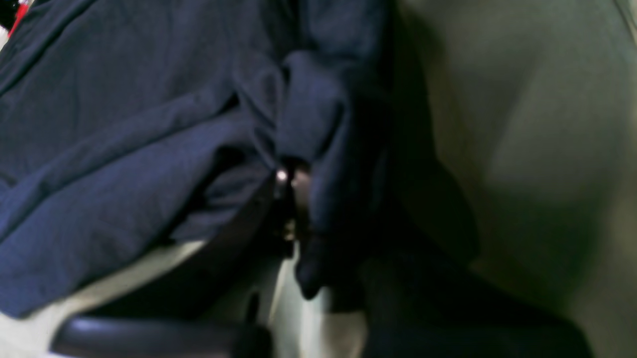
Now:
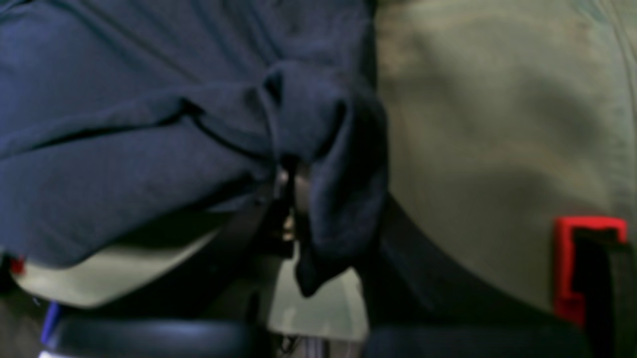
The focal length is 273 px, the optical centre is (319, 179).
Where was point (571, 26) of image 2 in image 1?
out of view
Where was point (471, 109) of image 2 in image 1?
out of view
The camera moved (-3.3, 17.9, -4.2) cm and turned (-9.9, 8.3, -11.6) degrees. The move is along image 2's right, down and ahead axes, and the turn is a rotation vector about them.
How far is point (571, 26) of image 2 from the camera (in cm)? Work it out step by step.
Same point in image 1: out of view, so can't triangulate
Depth ≈ 13.6 cm
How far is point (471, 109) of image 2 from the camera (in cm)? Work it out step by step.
Same point in image 1: out of view, so can't triangulate
Depth ≈ 14.8 cm
